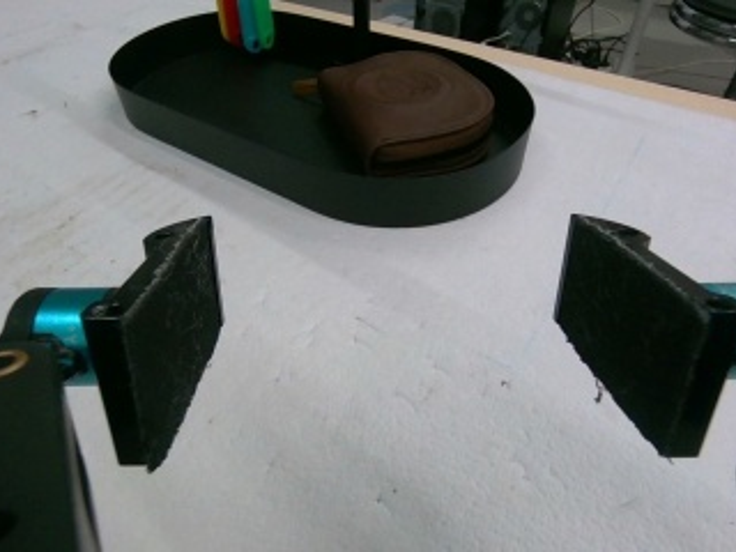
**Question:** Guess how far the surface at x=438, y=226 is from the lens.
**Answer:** Roughly 252 millimeters.

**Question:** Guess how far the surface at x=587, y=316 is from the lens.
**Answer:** Roughly 106 millimeters.

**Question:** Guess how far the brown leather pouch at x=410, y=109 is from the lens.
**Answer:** Roughly 278 millimeters.

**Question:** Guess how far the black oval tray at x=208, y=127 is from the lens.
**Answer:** Roughly 273 millimeters.

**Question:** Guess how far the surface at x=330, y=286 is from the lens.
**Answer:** Roughly 224 millimeters.

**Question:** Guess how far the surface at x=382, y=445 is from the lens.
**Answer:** Roughly 172 millimeters.

